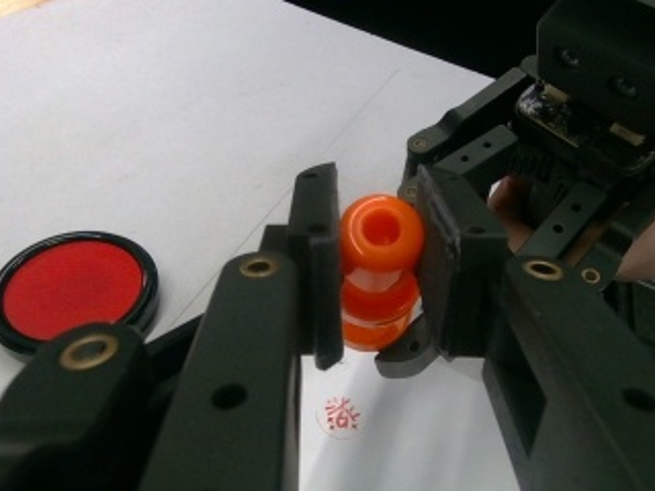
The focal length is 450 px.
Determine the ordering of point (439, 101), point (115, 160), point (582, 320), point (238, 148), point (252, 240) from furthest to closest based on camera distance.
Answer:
point (439, 101), point (238, 148), point (115, 160), point (252, 240), point (582, 320)

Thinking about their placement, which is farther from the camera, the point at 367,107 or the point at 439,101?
the point at 439,101

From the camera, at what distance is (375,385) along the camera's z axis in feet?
0.679

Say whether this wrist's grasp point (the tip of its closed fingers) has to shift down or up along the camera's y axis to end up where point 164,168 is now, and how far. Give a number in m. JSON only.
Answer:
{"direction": "up", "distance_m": 0.044}

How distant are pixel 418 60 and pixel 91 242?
36.4 centimetres

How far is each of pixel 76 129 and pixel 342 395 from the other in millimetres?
241

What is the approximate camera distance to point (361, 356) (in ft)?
0.706

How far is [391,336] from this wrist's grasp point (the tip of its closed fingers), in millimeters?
37

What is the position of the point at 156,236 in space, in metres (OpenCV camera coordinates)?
(-0.093, -0.005, 0.246)

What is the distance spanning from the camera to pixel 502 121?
169 mm

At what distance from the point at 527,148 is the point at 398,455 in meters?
0.135

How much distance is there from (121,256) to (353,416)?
13.3 cm

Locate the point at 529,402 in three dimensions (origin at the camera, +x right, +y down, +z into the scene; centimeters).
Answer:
(3.3, 2.6, 7.2)

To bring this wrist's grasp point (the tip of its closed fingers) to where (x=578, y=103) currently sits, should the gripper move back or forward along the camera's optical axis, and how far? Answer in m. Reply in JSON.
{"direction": "forward", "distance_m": 0.041}

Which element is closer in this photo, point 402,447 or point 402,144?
point 402,447

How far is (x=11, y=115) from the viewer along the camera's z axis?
0.959 feet

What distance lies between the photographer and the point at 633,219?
5.02 inches

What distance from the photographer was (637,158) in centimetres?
13.3

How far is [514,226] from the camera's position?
0.630ft

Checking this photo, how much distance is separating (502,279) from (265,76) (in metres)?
0.349

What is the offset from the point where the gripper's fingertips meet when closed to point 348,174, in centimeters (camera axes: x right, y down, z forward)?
(0.6, -4.4, 20.1)

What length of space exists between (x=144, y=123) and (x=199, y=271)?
0.444 ft

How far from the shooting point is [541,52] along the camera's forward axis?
132 millimetres

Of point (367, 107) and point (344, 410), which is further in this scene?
point (367, 107)

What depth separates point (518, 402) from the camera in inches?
2.85

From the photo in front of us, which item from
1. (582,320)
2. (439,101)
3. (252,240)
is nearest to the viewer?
(582,320)

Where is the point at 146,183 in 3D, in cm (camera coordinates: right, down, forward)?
(-10.9, -3.8, 27.2)
